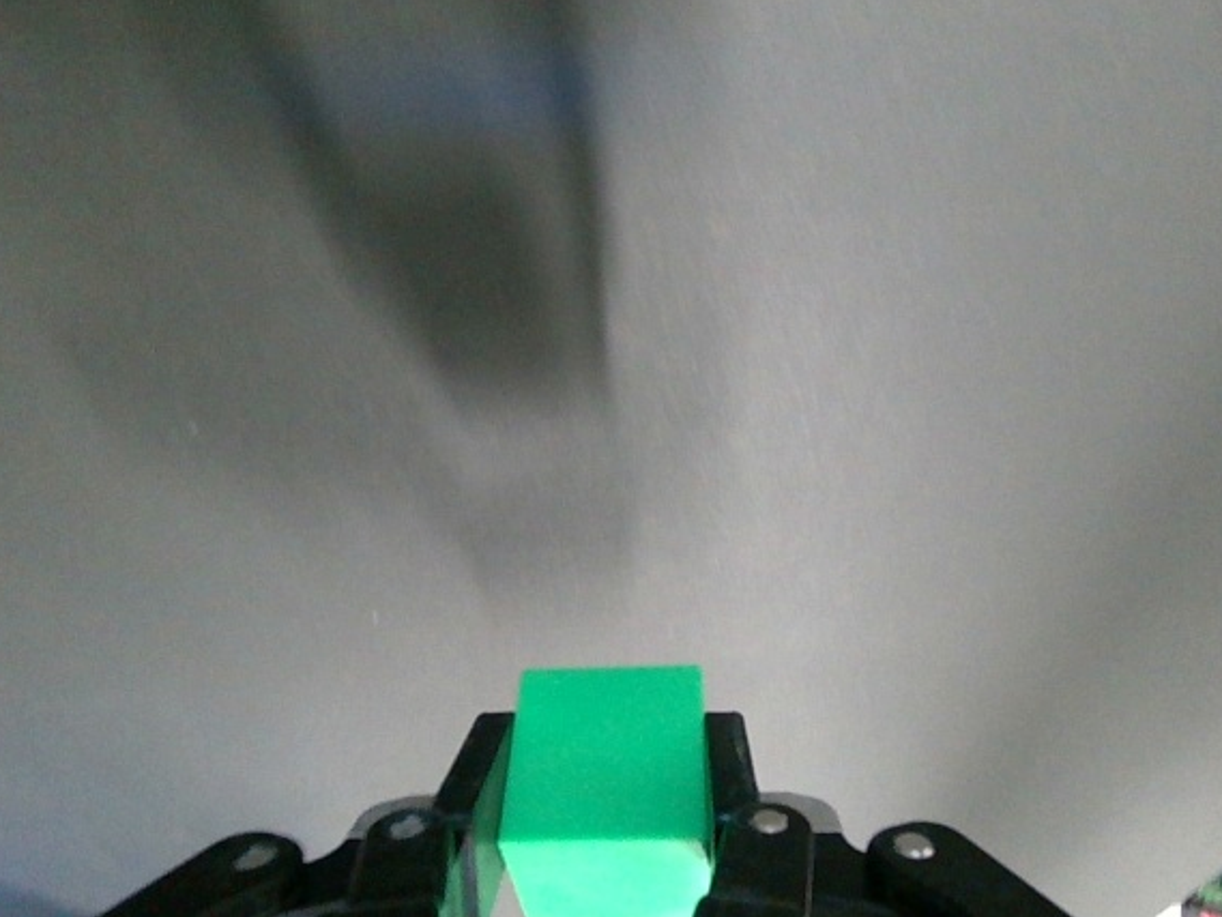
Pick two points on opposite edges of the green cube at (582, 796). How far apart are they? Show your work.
Actual size ≈ 3.3 cm
Edge pixels: (506, 798), (708, 793)
Size in pixels = √((708 − 506)² + (798 − 793)²) = 202 px
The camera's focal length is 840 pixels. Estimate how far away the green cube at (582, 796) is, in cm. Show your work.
Depth = focal length × actual size ÷ size in pixels = 840 × 3.3 ÷ 202 = 13.7 cm
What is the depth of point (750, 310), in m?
0.177
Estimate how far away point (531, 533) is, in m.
0.223
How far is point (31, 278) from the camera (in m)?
0.158
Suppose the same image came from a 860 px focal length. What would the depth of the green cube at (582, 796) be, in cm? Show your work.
Depth = focal length × actual size ÷ size in pixels = 860 × 3.3 ÷ 202 = 14.0 cm
